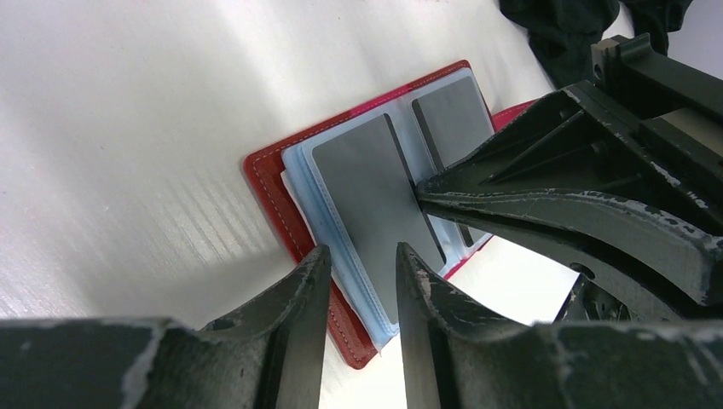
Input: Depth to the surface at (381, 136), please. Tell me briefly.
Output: Estimated at 0.173 m.
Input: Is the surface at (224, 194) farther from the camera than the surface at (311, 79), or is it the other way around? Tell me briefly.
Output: Looks like the surface at (311, 79).
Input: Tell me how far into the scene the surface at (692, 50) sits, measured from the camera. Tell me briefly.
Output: About 0.473 m.
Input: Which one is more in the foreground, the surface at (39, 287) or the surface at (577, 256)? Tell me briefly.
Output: The surface at (39, 287) sits closer.
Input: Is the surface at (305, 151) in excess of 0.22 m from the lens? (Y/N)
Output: N
